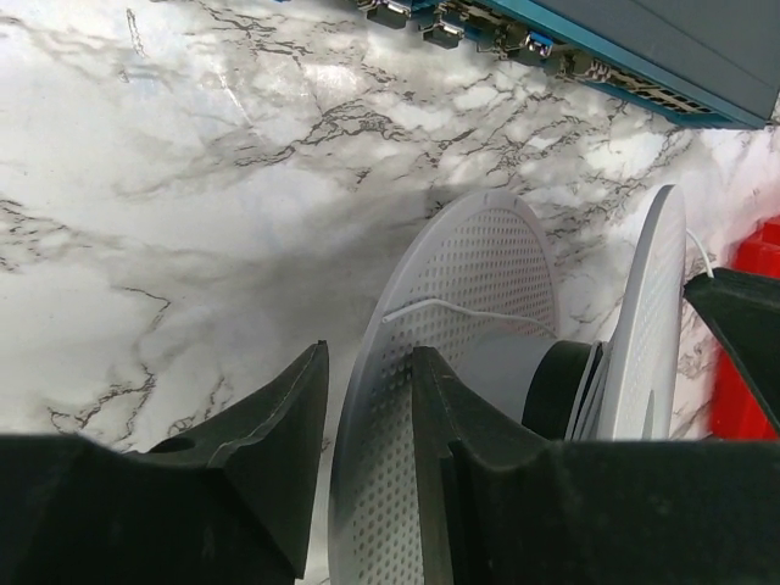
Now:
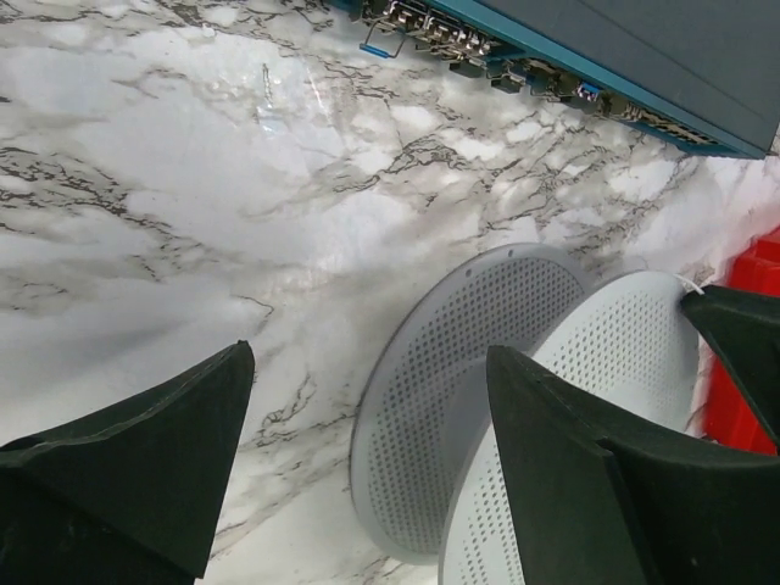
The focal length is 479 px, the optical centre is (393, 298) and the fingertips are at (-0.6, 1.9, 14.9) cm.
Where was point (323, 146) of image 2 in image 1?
[217, 112]
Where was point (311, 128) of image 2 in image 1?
[199, 90]
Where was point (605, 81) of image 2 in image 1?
[558, 29]
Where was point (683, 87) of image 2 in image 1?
[657, 39]
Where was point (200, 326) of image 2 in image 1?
[74, 323]
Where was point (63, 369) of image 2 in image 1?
out of view
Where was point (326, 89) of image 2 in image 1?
[215, 43]
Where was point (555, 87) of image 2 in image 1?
[503, 40]
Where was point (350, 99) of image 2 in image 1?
[248, 55]
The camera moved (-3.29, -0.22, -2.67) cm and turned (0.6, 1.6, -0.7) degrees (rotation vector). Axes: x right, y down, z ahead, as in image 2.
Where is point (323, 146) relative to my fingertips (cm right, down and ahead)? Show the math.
Match in image 1: (217, 112)
Lens distortion: small
Without the rotation = (217, 112) rotated by (-0.6, -1.6, 0.7) degrees = (205, 114)
Shift in x = 205 - 323 = -118 px
Pixels from centre = 205 - 393 = -188 px
Depth = (focal length × move right - pixels from centre × move ahead) / shift = (479 × (-3.29) - (-188) × (-2.67)) / (-118) = (-1575.91 - 501.96) / (-118) = -2077.87 / (-118) = 17.6 cm
Right of the camera = (x - centre x) × depth / focal length = (323 - 393) × 17.6 / 479 = -2.6 cm
Down from the camera = (y - centre y) × depth / focal length = (146 - 298) × 17.6 / 479 = -5.6 cm
Offset = (right, down, depth) - fingertips = (-2.6, -5.6, 17.6) - (-0.6, 1.9, 14.9) = (-2.0, -7.5, 2.7) cm
Between the fingers? no
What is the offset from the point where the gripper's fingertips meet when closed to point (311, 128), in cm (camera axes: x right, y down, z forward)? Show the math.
Match in image 1: (199, 90)
Lens distortion: small
Without the rotation = (199, 90) rotated by (-0.6, -1.6, 0.7) degrees = (187, 91)
Shift in x = 187 - 311 = -124 px
Pixels from centre = 187 - 393 = -206 px
Depth = (focal length × move right - pixels from centre × move ahead) / shift = (479 × (-3.29) - (-206) × (-2.67)) / (-124) = (-1575.91 - 550.02) / (-124) = -2125.93 / (-124) = 17.1 cm
Right of the camera = (x - centre x) × depth / focal length = (311 - 393) × 17.1 / 479 = -2.9 cm
Down from the camera = (y - centre y) × depth / focal length = (128 - 298) × 17.1 / 479 = -6.1 cm
Offset = (right, down, depth) - fingertips = (-2.9, -6.1, 17.1) - (-0.6, 1.9, 14.9) = (-2.3, -8.0, 2.2) cm
Between the fingers? no
